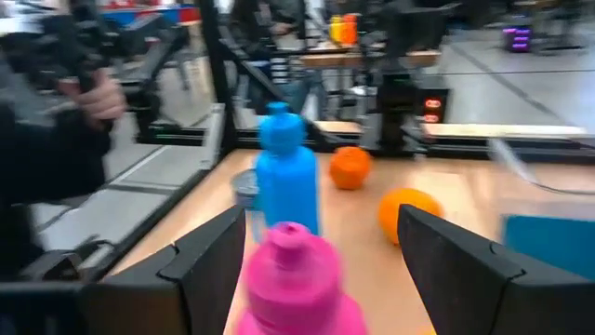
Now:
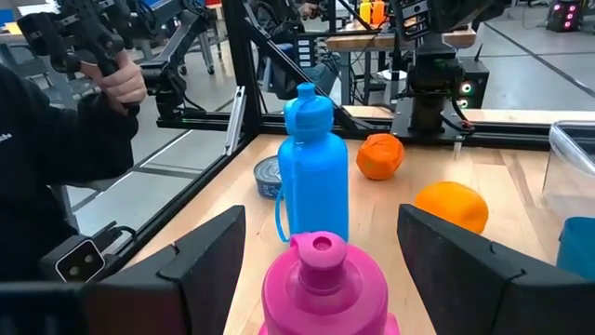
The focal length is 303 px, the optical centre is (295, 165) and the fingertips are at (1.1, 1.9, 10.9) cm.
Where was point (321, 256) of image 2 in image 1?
[288, 239]
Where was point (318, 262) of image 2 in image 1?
[286, 244]
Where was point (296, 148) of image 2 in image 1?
[271, 161]
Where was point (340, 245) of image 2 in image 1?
[305, 233]
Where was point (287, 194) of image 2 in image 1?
[264, 204]
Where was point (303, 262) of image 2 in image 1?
[275, 246]
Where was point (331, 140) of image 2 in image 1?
[303, 153]
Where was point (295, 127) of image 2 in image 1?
[269, 142]
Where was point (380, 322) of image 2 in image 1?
[336, 294]
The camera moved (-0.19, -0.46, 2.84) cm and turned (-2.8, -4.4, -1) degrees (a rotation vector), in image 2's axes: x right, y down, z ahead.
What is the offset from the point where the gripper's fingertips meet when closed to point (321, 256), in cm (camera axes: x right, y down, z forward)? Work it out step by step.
In image 1: (288, 239)
Lens distortion: small
Without the rotation = (288, 239) rotated by (2.8, 4.4, 1) degrees = (310, 224)
Disparity in y = 224 − 256 = -32 px
Pixels from centre = 224 − 165 = 59 px
Depth = (focal length × move down − pixels from centre × move ahead) ÷ disparity = (303 × (-0.46) − 59 × 2.84) ÷ (-32) = (-139.38 − 167.56) ÷ (-32) = -306.94 ÷ (-32) = 9.6 cm
Right of the camera = (x − centre x) × depth ÷ focal length = (321 − 295) × 9.6 ÷ 303 = 0.8 cm
Down from the camera = (y − centre y) × depth ÷ focal length = (256 − 165) × 9.6 ÷ 303 = 2.9 cm
Offset = (right, down, depth) − fingertips = (0.8, 2.9, 9.6) − (1.1, 1.9, 10.9) = (-0.3, 1.0, -1.3) cm
If I closed now, would that point be between the fingertips? yes
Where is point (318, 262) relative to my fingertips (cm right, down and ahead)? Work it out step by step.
In image 1: (286, 244)
Lens distortion: small
Without the rotation = (286, 244) rotated by (2.8, 4.4, 1) degrees = (308, 228)
Disparity in y = 228 − 262 = -34 px
Pixels from centre = 228 − 165 = 63 px
Depth = (focal length × move down − pixels from centre × move ahead) ÷ disparity = (303 × (-0.46) − 63 × 2.84) ÷ (-34) = (-139.38 − 178.92) ÷ (-34) = -318.3 ÷ (-34) = 9.4 cm
Right of the camera = (x − centre x) × depth ÷ focal length = (318 − 295) × 9.4 ÷ 303 = 0.7 cm
Down from the camera = (y − centre y) × depth ÷ focal length = (262 − 165) × 9.4 ÷ 303 = 3.0 cm
Offset = (right, down, depth) − fingertips = (0.7, 3.0, 9.4) − (1.1, 1.9, 10.9) = (-0.4, 1.1, -1.5) cm
If I closed now, would that point be between the fingertips? yes
